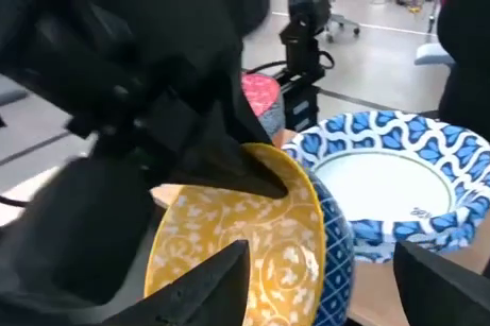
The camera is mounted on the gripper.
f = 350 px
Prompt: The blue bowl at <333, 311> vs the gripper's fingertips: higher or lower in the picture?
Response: lower

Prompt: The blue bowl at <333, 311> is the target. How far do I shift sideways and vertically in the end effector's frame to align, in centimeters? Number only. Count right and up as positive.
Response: 0.6, -3.5

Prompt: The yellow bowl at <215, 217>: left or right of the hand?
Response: left

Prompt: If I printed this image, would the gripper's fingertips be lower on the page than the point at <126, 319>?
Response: no

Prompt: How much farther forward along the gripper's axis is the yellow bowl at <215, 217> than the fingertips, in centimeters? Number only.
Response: 9.1

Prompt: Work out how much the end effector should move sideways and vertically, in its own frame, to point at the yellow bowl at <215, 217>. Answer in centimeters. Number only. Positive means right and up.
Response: -5.6, -2.7

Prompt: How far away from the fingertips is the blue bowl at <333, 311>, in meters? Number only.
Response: 0.039

